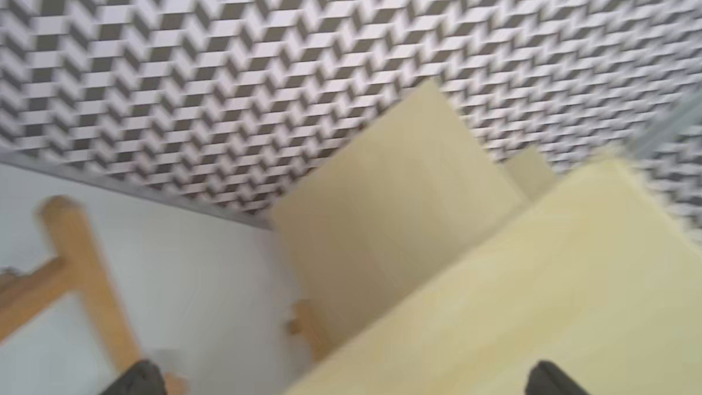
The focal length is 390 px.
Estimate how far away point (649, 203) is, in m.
0.164
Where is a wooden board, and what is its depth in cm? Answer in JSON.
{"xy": [409, 195], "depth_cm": 51.2}
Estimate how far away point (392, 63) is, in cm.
50.8
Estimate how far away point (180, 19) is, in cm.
42.1
